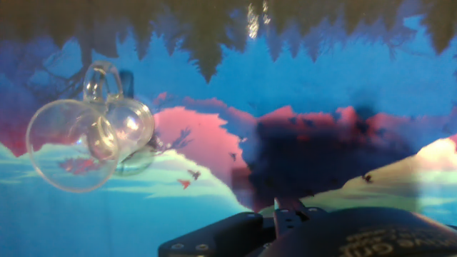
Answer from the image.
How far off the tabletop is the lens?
Approx. 416 mm
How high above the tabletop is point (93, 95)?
Approx. 92 mm
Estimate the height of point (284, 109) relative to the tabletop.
Approx. 0 mm
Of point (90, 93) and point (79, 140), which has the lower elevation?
Point (79, 140)
